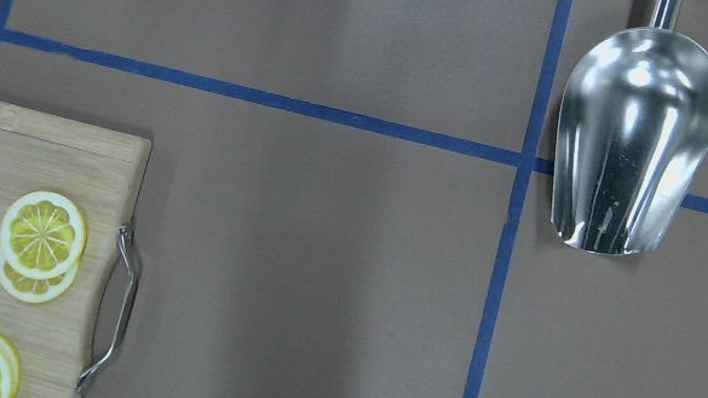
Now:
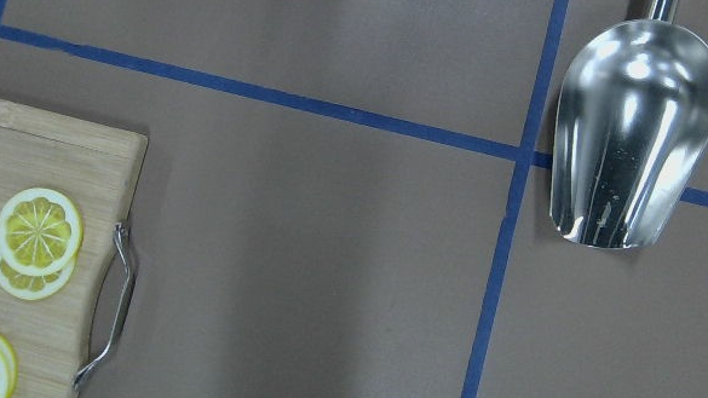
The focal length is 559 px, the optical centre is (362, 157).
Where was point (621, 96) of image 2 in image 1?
[622, 103]
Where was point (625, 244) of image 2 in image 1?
[625, 250]
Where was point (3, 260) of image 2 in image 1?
[6, 263]
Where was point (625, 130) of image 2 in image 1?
[626, 136]
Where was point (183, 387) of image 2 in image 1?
[185, 391]
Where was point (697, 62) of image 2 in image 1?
[698, 70]
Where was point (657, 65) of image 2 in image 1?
[658, 73]
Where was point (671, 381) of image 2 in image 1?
[671, 387]
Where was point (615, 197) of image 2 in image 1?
[616, 203]
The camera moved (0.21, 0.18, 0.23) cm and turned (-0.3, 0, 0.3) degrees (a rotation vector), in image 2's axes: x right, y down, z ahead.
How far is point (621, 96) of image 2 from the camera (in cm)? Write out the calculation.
In image 1: (622, 103)
Lens distortion: small
Corrected for the turn = (622, 103) rotated by (0.3, 0, -0.3) degrees = (622, 99)
Disparity in y = 99 - 96 = 3 px, too small to triangulate
Depth ≈ 34.2 cm
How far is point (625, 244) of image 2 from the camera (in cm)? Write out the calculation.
In image 1: (625, 250)
Lens distortion: small
Corrected for the turn = (625, 250) rotated by (0.3, 0, -0.3) degrees = (625, 246)
Disparity in y = 246 - 244 = 2 px, too small to triangulate
Depth ≈ 35.3 cm
